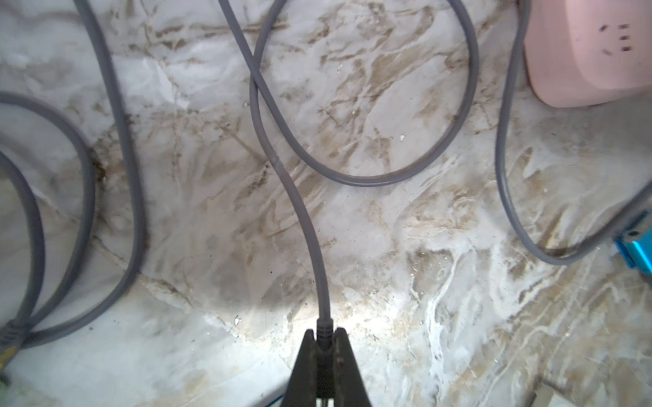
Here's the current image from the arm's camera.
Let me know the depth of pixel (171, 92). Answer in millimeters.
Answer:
About 135 millimetres from the camera.
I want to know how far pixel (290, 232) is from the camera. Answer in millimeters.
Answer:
I'd estimate 144 millimetres.
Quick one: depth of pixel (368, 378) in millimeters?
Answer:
Close to 152 millimetres.
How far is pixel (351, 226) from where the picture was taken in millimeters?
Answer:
Estimated at 149 millimetres.
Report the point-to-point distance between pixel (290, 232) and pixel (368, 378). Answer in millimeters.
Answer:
I get 104 millimetres.
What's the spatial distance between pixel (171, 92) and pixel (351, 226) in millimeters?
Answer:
Straight line: 132 millimetres.
